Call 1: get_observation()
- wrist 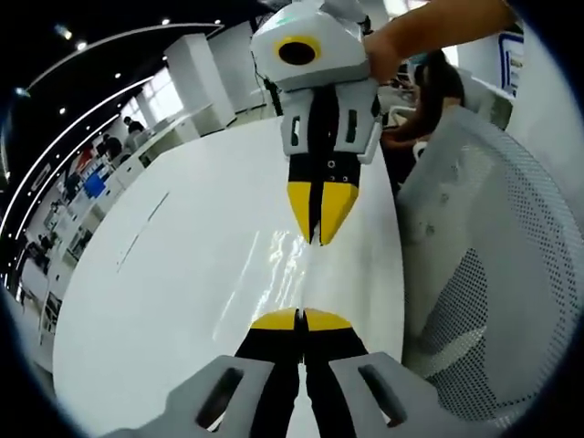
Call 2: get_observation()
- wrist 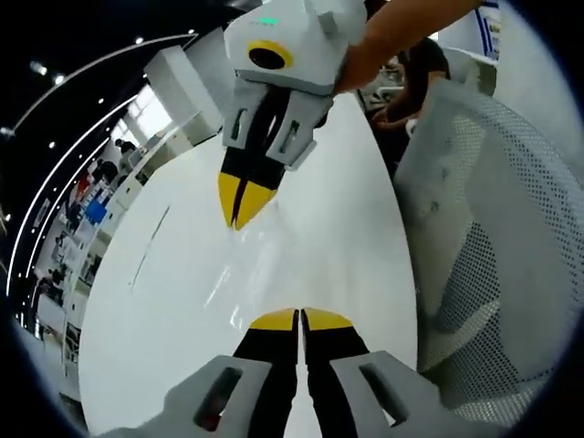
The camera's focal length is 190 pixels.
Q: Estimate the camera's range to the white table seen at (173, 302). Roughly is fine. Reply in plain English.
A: It's roughly 265mm from the lens.
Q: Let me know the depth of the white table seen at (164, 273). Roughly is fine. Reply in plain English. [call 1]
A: That's 279mm.
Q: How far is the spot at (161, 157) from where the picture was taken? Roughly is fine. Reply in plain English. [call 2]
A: Depth: 2659mm.
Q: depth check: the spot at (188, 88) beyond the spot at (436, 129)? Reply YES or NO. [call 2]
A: YES
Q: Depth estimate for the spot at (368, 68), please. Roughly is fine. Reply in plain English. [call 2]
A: Roughly 115mm from the viewpoint.
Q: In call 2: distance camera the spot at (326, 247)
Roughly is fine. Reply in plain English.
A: Roughly 237mm.
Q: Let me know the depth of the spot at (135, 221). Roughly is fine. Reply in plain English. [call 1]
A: Roughly 455mm from the viewpoint.
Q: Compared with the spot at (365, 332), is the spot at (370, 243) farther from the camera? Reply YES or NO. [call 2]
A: YES
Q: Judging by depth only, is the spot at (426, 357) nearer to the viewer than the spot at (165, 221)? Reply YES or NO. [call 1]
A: YES
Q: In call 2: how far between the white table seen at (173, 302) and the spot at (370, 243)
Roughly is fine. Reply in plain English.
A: It comes to 329mm.
